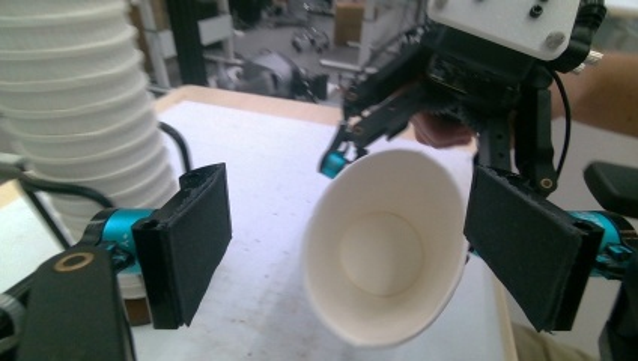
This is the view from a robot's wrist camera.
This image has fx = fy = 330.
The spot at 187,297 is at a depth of 3 inches.
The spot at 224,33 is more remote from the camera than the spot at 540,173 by 90 inches.
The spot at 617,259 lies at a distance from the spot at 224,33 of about 108 inches.
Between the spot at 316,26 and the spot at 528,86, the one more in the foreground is the spot at 528,86.
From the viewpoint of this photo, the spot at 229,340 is 10 inches away.
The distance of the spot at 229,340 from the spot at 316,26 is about 147 inches.
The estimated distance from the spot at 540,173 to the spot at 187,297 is 7 inches.
